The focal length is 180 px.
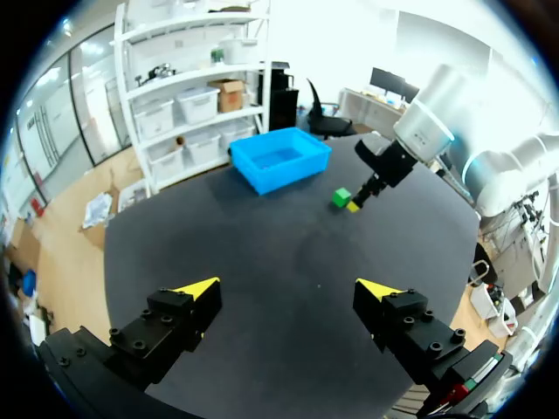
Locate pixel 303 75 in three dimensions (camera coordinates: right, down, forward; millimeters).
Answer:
(198, -1712, 1807)

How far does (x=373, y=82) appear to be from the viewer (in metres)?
2.273

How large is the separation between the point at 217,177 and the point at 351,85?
2874mm

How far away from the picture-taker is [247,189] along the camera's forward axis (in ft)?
1.450

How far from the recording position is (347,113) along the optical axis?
8.585 ft

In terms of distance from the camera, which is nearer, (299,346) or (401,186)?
(299,346)

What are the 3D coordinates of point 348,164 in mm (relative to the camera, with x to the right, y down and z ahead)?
(201, -161, 566)

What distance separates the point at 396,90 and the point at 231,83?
258.0cm

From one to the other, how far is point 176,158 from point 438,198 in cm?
168.1

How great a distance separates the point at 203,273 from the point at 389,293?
29.8 centimetres

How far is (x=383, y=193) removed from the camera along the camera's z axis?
0.484m

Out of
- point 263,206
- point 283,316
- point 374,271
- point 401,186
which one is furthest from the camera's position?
point 401,186

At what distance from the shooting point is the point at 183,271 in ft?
0.937

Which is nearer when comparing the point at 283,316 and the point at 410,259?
the point at 283,316

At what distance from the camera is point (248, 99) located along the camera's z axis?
1.399 m

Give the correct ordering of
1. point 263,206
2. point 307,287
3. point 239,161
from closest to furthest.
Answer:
point 307,287 → point 263,206 → point 239,161

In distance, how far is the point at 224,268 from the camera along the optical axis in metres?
0.301

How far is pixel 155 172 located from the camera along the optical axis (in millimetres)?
1206

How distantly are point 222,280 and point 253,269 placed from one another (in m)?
0.059

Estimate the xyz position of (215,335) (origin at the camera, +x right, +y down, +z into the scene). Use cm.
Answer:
(-11.1, 18.7, 22.2)

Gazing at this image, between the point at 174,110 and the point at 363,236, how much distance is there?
4.979ft

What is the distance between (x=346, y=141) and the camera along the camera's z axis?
69.4 cm

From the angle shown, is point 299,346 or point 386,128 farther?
point 386,128
